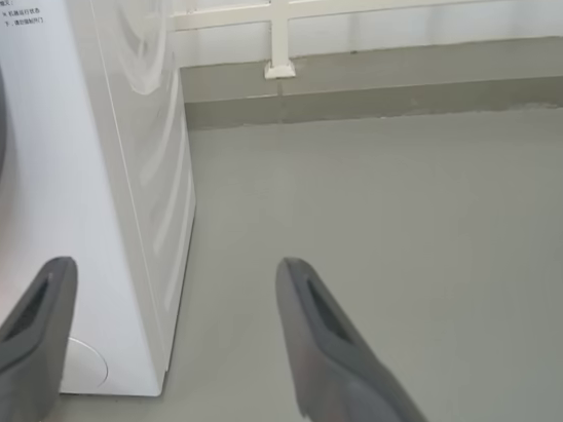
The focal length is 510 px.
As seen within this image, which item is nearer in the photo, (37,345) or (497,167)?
(37,345)

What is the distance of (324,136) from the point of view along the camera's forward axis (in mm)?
1269

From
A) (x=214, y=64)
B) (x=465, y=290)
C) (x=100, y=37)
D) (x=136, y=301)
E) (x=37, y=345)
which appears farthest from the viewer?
(x=214, y=64)

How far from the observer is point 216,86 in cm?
132.7

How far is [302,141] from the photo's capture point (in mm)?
1245

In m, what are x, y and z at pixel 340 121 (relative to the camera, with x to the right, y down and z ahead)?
(0.139, -0.222, 1.334)

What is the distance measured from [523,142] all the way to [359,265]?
0.560m

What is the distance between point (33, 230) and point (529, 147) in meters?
1.041

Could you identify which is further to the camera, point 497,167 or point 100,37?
point 497,167

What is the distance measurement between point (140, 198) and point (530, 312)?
1.823ft

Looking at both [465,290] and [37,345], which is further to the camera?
[465,290]

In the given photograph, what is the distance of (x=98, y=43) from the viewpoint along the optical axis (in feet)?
1.345

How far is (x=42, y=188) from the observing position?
0.423 m

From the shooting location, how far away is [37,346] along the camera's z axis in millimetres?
73

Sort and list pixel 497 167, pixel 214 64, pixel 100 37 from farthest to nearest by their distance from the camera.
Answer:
pixel 214 64 → pixel 497 167 → pixel 100 37

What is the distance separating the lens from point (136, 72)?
0.538 m

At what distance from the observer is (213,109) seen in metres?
1.277

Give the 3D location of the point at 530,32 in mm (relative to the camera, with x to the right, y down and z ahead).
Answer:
(626, -459, 1479)

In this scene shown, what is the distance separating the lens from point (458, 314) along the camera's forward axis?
762 millimetres

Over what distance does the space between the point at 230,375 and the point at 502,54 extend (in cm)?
112.9

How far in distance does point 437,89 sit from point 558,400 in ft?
2.666

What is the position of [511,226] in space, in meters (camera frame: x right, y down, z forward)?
(0.369, 0.027, 0.934)

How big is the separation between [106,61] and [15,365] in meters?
0.413
